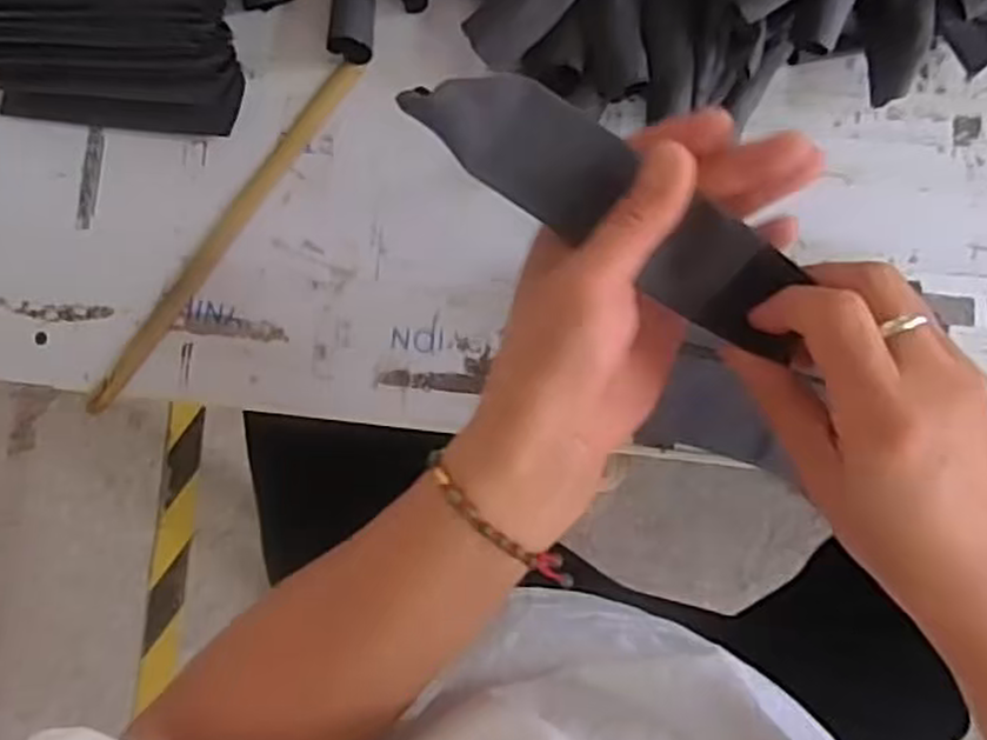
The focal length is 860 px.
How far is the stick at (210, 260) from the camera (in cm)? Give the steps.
Endpoints: (354, 63), (90, 413)
Actual size ~ 26.0 cm
Size in pixels = sqrt((354 - 90)**2 + (413 - 63)**2) = 438 px
Distance from the camera = focal length * actual size / size in pixels = 860 * 26.0 / 438 = 51.1 cm
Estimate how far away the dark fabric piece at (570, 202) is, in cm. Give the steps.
Endpoints: (410, 89), (798, 354)
Actual size ~ 18.4 cm
Size in pixels = sqrt((798 - 410)**2 + (354 - 89)**2) = 470 px
Distance from the camera = focal length * actual size / size in pixels = 860 * 18.4 / 470 = 33.7 cm
